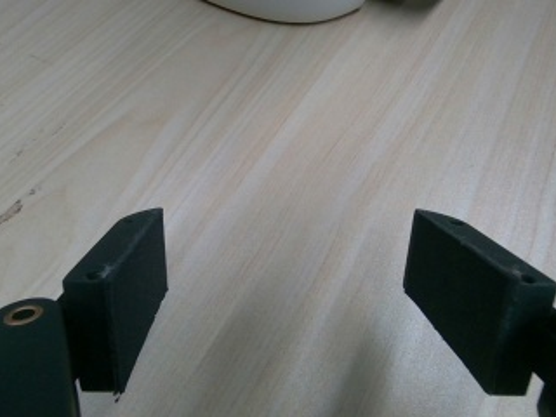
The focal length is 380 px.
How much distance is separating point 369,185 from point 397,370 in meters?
0.070

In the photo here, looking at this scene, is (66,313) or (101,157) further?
(101,157)

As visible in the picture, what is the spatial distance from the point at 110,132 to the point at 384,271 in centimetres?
13.4

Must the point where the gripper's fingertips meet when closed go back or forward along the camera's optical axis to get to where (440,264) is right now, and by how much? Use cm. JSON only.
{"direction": "back", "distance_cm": 2.5}

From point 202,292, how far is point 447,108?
0.439 feet

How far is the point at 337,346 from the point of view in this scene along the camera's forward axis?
0.123 meters

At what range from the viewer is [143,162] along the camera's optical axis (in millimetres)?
162

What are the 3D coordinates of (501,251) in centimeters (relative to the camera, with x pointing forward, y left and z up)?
(7.8, -4.5, -0.9)

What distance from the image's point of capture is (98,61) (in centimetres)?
19.5

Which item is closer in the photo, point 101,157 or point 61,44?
point 101,157

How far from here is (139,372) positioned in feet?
0.391

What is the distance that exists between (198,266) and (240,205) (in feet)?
0.097

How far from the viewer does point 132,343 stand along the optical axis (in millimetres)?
76

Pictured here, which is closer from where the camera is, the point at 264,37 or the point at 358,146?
the point at 358,146

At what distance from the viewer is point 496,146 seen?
0.534 ft

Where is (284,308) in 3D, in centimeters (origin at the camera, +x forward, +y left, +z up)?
(12.9, -0.2, -3.4)

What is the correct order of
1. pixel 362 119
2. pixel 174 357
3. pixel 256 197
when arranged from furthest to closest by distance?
1. pixel 362 119
2. pixel 256 197
3. pixel 174 357

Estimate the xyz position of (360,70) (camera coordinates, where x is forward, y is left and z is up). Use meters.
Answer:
(0.188, -0.040, 0.068)

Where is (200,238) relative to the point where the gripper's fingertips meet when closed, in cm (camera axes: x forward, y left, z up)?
(2.9, 3.2, -0.4)

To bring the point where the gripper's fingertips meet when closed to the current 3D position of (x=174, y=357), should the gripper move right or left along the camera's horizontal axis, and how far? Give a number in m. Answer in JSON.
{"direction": "left", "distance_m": 0.036}

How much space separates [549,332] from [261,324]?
80 mm

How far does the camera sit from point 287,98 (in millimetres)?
179

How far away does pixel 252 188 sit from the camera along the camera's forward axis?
0.154 metres

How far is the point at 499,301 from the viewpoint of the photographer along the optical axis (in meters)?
0.072

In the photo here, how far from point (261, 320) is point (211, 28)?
16.2cm

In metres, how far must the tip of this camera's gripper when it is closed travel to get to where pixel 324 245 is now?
0.032

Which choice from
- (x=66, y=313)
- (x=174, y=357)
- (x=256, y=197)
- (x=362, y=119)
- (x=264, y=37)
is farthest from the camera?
(x=264, y=37)
